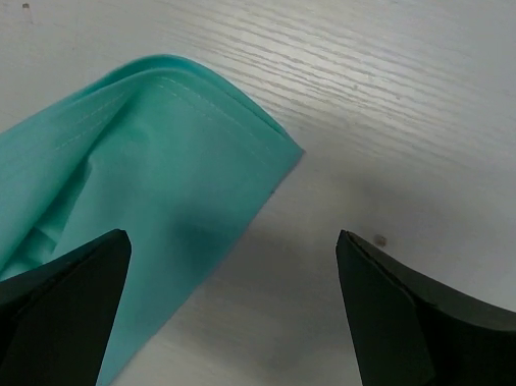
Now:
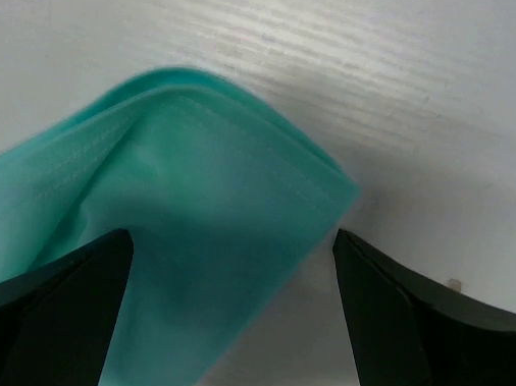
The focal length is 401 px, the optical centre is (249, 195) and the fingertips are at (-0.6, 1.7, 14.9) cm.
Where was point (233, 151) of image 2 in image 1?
[205, 121]
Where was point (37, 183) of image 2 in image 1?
[55, 139]
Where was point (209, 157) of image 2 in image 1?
[187, 126]
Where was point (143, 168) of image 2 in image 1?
[137, 130]
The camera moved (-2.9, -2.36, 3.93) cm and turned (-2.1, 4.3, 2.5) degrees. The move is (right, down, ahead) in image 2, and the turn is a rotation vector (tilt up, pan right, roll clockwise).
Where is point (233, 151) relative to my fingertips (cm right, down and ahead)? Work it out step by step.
Same point in image 1: (205, 121)
Lens distortion: small
Without the rotation = (205, 121) rotated by (2.1, -4.3, -2.5) degrees = (170, 107)
Disparity in x = 170 − 233 = -63 px
Pixels from centre = 170 − 249 = -79 px
Depth = (focal length × move right − pixels from centre × move ahead) / disparity = (401 × (-2.9) − (-79) × 3.93) / (-63) = (-1162.9 − (-310.47)) / (-63) = -852.43 / (-63) = 13.5 cm
Right of the camera = (x − centre x) × depth / focal length = (233 − 249) × 13.5 / 401 = -0.5 cm
Down from the camera = (y − centre y) × depth / focal length = (151 − 195) × 13.5 / 401 = -1.5 cm
Offset = (right, down, depth) − fingertips = (-0.5, -1.5, 13.5) − (-0.6, 1.7, 14.9) = (0.1, -3.2, -1.4) cm
Would closing now pinch that exact spot? no
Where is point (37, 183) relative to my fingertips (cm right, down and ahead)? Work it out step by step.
Same point in image 1: (55, 139)
Lens distortion: small
Without the rotation = (55, 139) rotated by (2.1, -4.3, -2.5) degrees = (12, 131)
Disparity in y = 131 − 183 = -52 px
Pixels from centre = 131 − 195 = -64 px
Depth = (focal length × move down − pixels from centre × move ahead) / disparity = (401 × (-2.36) − (-64) × 3.93) / (-52) = (-946.36 − (-251.52)) / (-52) = -694.84 / (-52) = 13.4 cm
Right of the camera = (x − centre x) × depth / focal length = (37 − 249) × 13.4 / 401 = -7.1 cm
Down from the camera = (y − centre y) × depth / focal length = (183 − 195) × 13.4 / 401 = -0.4 cm
Offset = (right, down, depth) − fingertips = (-7.1, -0.4, 13.4) − (-0.6, 1.7, 14.9) = (-6.5, -2.1, -1.5) cm
Would closing now pinch that exact spot? no
